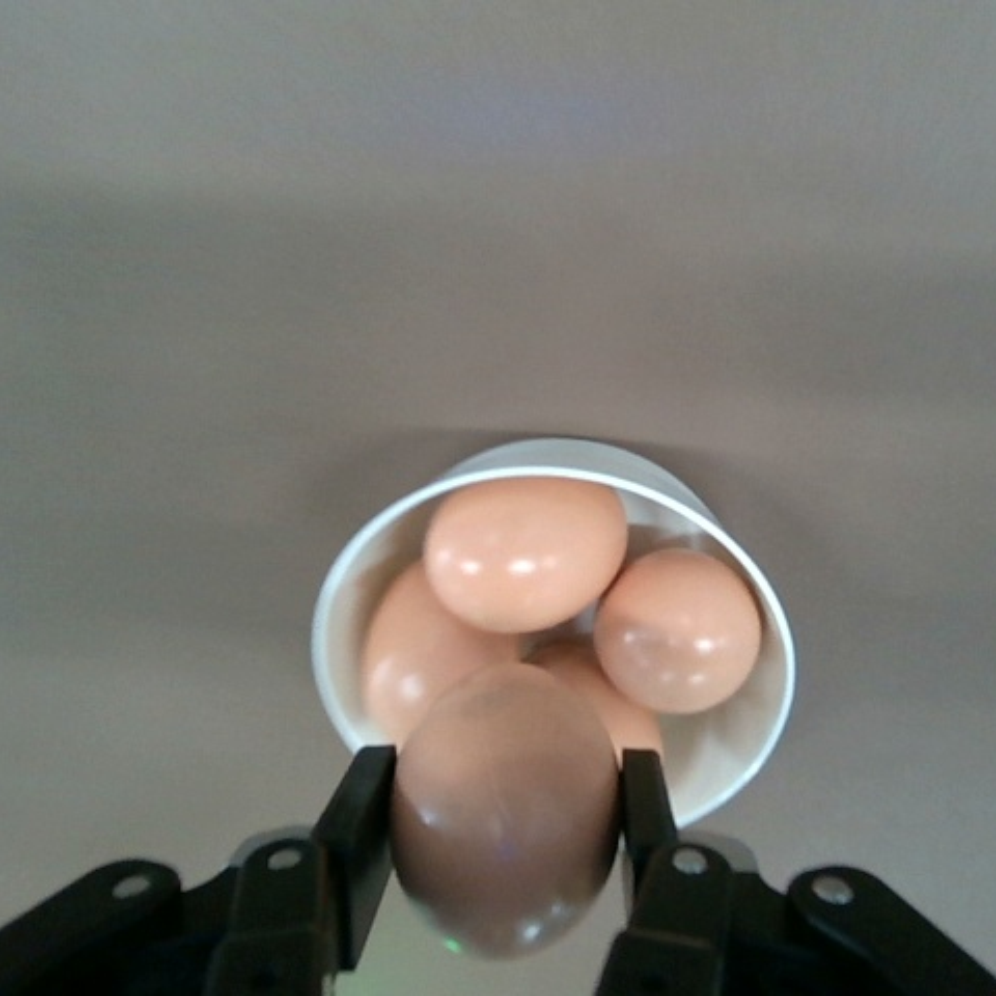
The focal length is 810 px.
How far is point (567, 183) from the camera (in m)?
0.194
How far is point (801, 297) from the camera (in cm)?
20.2
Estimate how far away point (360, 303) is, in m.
0.212
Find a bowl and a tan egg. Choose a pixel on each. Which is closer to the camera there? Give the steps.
Bowl: at (764, 606), depth ≈ 21.8 cm
Tan egg: at (507, 820), depth ≈ 12.5 cm
Comparison: 12.5 < 21.8
Answer: tan egg
